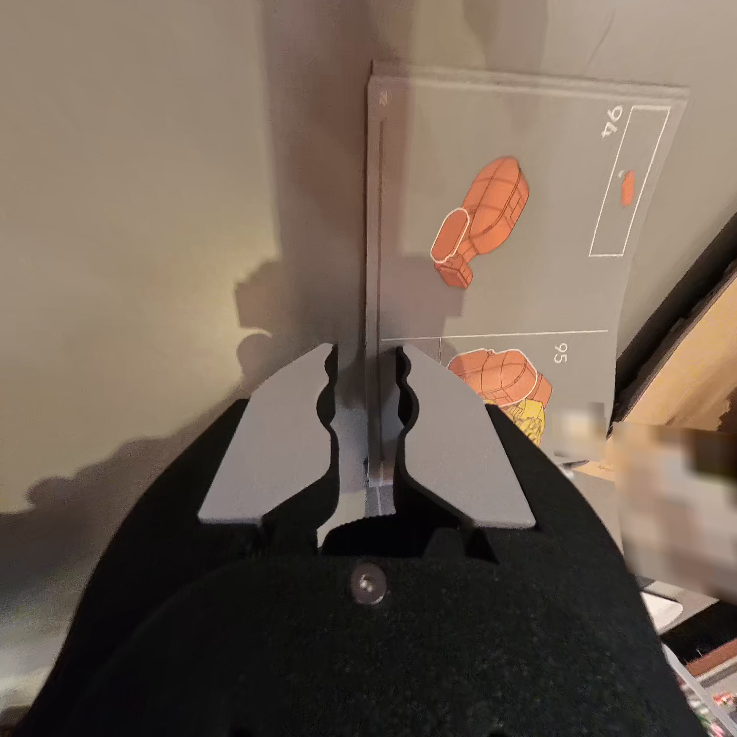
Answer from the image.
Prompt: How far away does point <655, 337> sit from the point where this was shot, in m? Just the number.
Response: 0.175

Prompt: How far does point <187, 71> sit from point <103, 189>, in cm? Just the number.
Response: 4.7

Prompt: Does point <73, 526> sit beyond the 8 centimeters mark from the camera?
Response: yes

